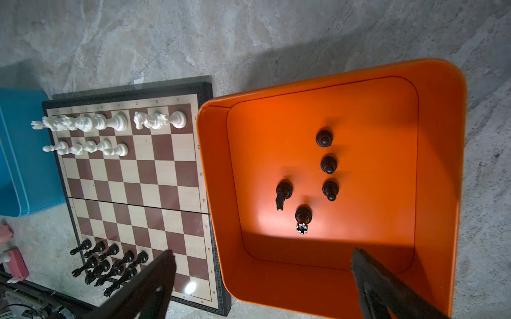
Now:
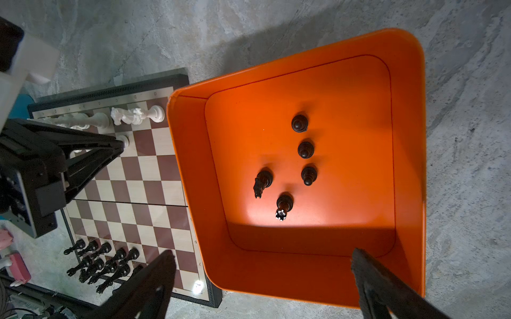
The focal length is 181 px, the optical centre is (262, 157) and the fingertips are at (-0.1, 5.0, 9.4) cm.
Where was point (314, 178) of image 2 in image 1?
[336, 193]
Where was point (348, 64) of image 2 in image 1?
[377, 84]
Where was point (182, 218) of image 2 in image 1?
[196, 224]
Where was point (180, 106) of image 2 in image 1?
[208, 116]
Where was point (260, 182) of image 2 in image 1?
[282, 195]
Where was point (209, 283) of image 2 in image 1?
[220, 291]
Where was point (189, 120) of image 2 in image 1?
[214, 129]
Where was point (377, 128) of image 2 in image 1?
[402, 149]
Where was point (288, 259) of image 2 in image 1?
[303, 271]
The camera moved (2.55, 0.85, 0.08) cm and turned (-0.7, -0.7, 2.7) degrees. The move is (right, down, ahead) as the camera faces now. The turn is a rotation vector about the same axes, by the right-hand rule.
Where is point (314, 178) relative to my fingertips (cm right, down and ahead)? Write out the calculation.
Same point in image 1: (336, 193)
Lens distortion: small
Corrected for the turn = (336, 193) rotated by (0.7, 0.7, -2.7) degrees = (340, 187)
Disparity in x = 340 - 314 = 26 px
Pixels from centre = 340 - 262 = 78 px
Depth = (focal length * move right - pixels from centre * move ahead) / disparity = (181 * 2.55 - 78 * 0.08) / 26 = (461.55 - 6.24) / 26 = 455.31 / 26 = 17.5 cm
Right of the camera = (x - centre x) * depth / focal length = (314 - 262) * 17.5 / 181 = 5.0 cm
Down from the camera = (y - centre y) * depth / focal length = (178 - 157) * 17.5 / 181 = 2.0 cm
Offset = (right, down, depth) - fingertips = (5.0, 2.0, 17.5) - (-0.1, 5.0, 9.4) = (5.1, -3.0, 8.1) cm
Would the fingertips close on that exact spot? no
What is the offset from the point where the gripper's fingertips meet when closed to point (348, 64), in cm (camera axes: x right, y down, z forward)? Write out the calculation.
Same point in image 1: (377, 84)
Lens distortion: small
Corrected for the turn = (377, 84) rotated by (0.7, 0.7, -2.7) degrees = (377, 75)
Disparity in x = 377 - 348 = 29 px
Pixels from centre = 377 - 262 = 115 px
Depth = (focal length * move right - pixels from centre * move ahead) / disparity = (181 * 2.55 - 115 * 0.08) / 29 = (461.55 - 9.2) / 29 = 452.35 / 29 = 15.6 cm
Right of the camera: about 7.4 cm
Down from the camera: about -7.5 cm
Offset = (right, down, depth) - fingertips = (7.4, -7.5, 15.6) - (-0.1, 5.0, 9.4) = (7.5, -12.5, 6.2) cm
Would the fingertips close on that exact spot? no
